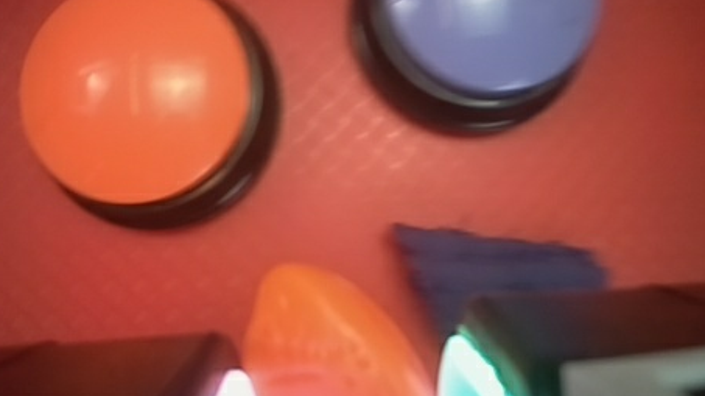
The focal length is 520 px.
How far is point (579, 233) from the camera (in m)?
0.193
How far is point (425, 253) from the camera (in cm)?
17.0
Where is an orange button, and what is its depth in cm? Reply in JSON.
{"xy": [136, 80], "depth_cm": 15.1}
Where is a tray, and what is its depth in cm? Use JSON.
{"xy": [704, 153], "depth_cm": 19.8}
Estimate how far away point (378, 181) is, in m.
0.190
